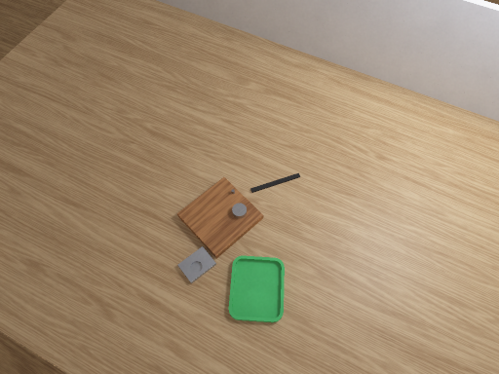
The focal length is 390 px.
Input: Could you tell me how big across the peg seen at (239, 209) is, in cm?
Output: 3
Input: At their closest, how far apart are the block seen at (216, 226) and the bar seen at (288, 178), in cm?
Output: 3
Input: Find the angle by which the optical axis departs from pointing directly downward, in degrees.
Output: 28
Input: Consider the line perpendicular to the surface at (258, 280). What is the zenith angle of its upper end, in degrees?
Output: 0
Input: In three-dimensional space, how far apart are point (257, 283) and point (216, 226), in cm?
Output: 17
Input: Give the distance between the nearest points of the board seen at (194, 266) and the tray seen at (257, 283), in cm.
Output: 4
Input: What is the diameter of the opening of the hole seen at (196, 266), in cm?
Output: 3
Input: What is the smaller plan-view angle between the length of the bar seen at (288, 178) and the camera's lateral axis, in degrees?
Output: 20
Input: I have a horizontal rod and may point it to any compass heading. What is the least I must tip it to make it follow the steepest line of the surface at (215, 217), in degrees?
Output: 0
